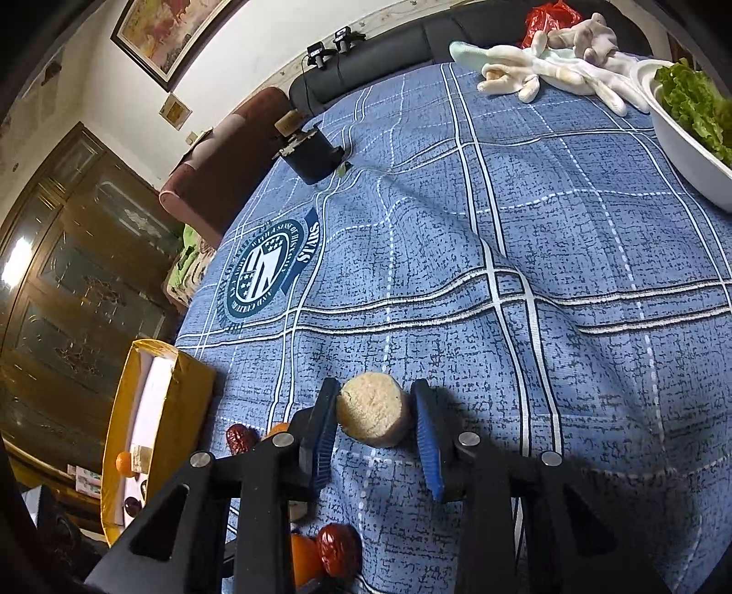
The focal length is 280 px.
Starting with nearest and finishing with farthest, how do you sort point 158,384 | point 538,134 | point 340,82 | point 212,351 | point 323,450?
point 323,450
point 538,134
point 212,351
point 158,384
point 340,82

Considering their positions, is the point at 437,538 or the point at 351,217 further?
the point at 351,217

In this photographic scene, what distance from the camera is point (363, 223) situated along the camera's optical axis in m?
0.209

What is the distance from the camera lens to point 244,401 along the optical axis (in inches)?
7.49

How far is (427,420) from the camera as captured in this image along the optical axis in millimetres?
87

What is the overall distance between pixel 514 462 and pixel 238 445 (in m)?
0.161

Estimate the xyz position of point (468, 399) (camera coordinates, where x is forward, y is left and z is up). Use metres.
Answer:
(0.116, -0.042, -0.038)

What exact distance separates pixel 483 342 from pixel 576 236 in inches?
3.12

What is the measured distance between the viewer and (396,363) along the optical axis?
0.143 metres

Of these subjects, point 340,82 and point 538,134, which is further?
point 340,82

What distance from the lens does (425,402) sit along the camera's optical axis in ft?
0.317

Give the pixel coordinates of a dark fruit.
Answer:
[130,505]

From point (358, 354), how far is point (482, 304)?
0.246 feet

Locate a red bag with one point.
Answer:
(549, 18)

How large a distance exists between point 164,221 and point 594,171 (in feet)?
11.431

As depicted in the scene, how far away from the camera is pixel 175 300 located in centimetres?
210.8

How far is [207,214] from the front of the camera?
3.447ft

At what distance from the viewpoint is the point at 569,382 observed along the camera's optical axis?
0.078 m

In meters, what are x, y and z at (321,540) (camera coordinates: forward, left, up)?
(0.099, 0.025, -0.106)
